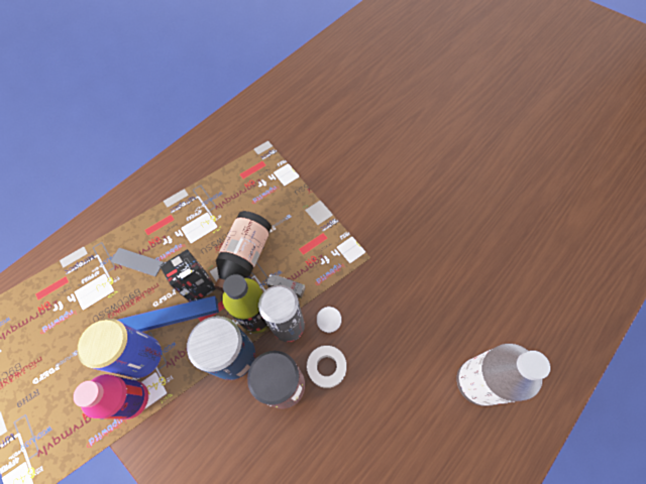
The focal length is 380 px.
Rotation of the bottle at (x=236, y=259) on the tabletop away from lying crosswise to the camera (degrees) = 71
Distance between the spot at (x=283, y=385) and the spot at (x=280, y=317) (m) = 0.085
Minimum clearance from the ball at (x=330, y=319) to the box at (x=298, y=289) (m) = 0.042
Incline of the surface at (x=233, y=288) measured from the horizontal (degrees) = 0
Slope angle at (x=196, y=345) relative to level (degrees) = 0
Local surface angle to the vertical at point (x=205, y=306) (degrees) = 89
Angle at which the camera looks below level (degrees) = 64
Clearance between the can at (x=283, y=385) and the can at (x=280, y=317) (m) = 0.033
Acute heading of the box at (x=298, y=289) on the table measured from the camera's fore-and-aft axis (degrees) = 67
